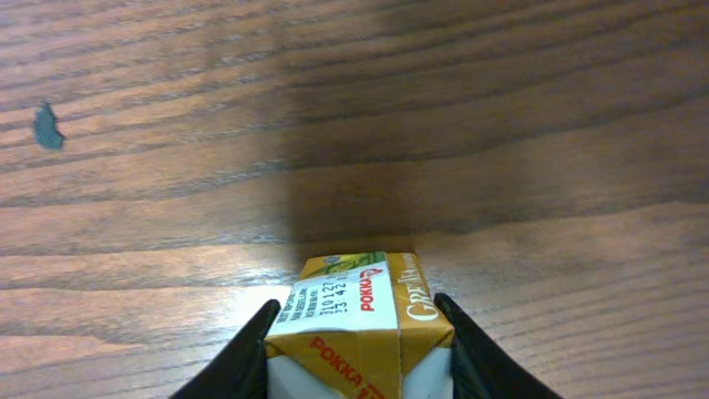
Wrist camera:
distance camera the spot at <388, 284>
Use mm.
94 millimetres
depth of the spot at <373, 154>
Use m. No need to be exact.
0.12 metres
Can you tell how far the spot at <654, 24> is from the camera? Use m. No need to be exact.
0.11 metres
